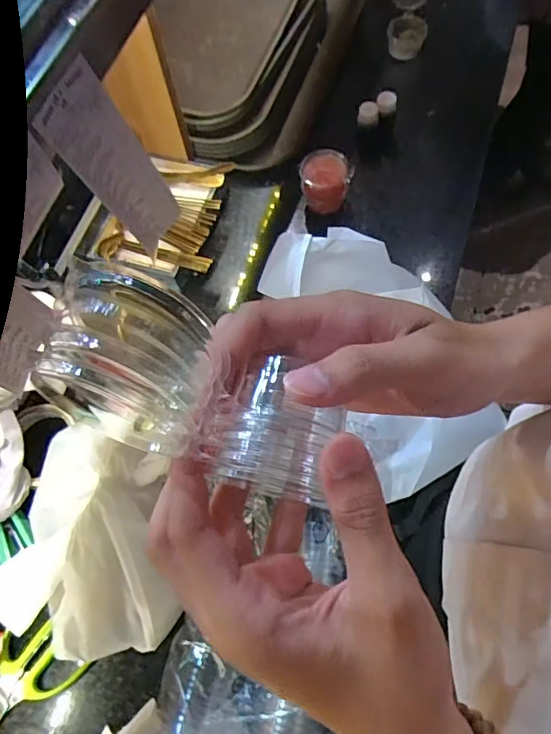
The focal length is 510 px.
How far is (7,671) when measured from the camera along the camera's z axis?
461 millimetres

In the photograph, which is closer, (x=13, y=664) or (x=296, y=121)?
(x=13, y=664)

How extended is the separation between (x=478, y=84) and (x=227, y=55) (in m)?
0.890

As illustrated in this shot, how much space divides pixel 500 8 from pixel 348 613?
129.8 centimetres

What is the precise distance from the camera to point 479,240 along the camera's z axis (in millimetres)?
1505

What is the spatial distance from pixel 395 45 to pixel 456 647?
29.29 inches

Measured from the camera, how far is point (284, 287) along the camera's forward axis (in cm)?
42.7

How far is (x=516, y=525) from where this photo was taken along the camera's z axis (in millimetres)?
285

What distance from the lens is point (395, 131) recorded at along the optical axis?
25.86 inches

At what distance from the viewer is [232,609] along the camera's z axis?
0.594ft

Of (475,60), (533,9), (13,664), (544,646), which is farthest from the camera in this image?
(475,60)

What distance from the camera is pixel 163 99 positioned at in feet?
1.913

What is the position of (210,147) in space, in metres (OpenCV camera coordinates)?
(-0.084, -0.283, 0.664)

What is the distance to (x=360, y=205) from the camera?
637mm

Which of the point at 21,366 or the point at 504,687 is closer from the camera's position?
the point at 504,687

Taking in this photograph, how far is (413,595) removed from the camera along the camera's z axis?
0.180 metres

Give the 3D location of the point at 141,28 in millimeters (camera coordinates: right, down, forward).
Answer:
(-133, -334, 508)

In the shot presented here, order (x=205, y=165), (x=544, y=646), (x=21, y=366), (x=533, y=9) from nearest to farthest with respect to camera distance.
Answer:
(x=544, y=646)
(x=21, y=366)
(x=205, y=165)
(x=533, y=9)

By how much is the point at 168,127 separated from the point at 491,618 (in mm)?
594

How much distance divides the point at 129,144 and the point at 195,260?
0.556ft

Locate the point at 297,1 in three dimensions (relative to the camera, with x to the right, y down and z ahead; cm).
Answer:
(3.0, -50.2, 70.5)

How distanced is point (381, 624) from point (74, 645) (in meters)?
0.353

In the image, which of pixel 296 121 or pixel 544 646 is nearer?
pixel 544 646
